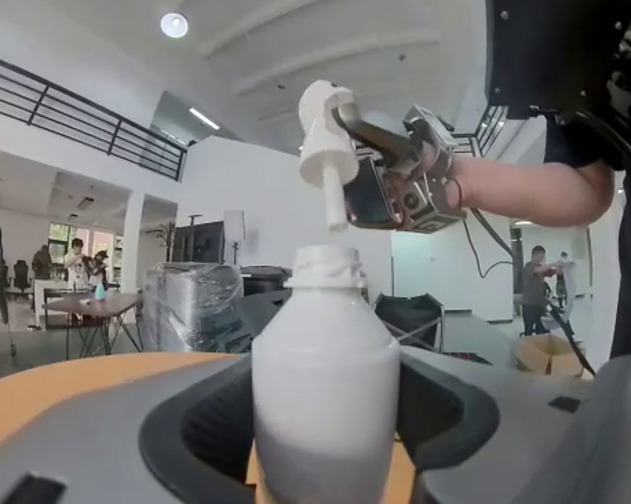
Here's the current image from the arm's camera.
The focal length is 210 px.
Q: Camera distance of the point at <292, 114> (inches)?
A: 264.9 inches.
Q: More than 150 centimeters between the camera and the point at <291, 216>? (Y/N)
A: Y.
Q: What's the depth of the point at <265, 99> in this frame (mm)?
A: 6001 millimeters.
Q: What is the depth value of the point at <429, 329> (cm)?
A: 162.0 centimeters.
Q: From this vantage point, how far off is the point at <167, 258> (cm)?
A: 367.2 centimeters.
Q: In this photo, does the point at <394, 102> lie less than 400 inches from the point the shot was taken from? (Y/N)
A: Y.
